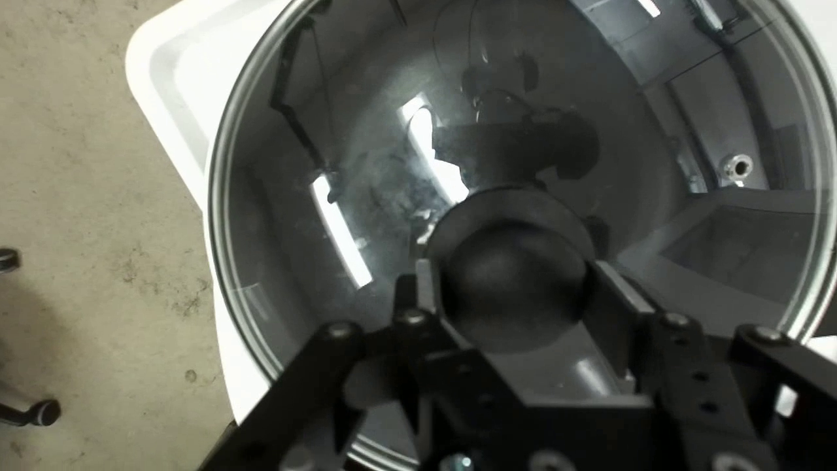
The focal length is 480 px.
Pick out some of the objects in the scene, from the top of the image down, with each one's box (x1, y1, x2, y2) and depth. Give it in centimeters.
- white plastic tray: [126, 0, 837, 423], 28.7 cm
- black caster wheel: [0, 248, 20, 274], 114.1 cm
- black caster wheel: [27, 400, 61, 427], 124.0 cm

